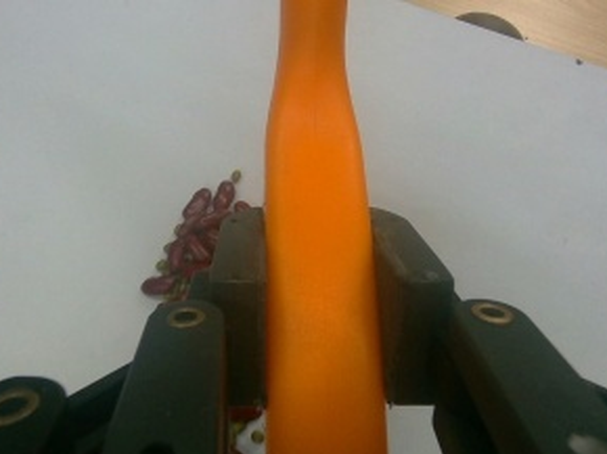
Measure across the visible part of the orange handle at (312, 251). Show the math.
Physical size ≈ 1.8 cm
Edge pixels: (268, 251), (371, 251)
Size in pixels = 371 - 268 = 103 px
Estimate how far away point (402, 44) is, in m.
0.255
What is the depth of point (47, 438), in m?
0.054
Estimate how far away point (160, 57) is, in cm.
24.6
